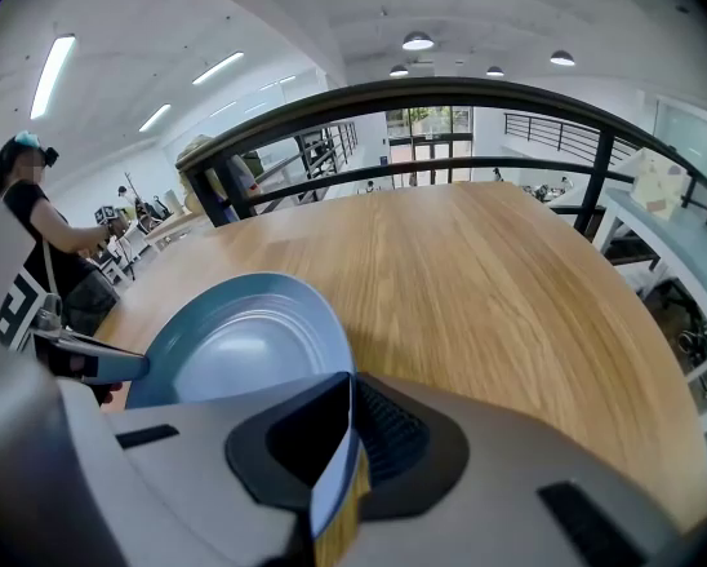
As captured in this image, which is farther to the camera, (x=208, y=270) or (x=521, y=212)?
(x=208, y=270)

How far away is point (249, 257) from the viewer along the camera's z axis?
13.61 inches

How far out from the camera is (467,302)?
184 mm

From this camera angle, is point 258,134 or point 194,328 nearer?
point 194,328

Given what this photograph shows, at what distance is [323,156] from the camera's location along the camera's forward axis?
217.0 cm

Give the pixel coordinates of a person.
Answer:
(31, 211)

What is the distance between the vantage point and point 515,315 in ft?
0.522

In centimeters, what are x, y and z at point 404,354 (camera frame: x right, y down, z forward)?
(4.5, 6.3, 16.3)

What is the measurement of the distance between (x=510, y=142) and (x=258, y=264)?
25.473 feet

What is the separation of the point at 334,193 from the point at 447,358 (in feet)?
8.351

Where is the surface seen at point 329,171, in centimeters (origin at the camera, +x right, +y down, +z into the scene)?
(-34.1, -160.1, 251.1)

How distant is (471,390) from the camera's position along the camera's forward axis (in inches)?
5.03

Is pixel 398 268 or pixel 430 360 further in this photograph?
pixel 398 268

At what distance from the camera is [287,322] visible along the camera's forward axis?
0.161 m

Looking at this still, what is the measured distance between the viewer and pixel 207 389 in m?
0.151

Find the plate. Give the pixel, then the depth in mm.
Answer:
(252,340), 165 mm

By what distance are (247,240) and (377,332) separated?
378 millimetres

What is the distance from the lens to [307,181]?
567 millimetres

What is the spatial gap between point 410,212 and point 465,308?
0.727 feet
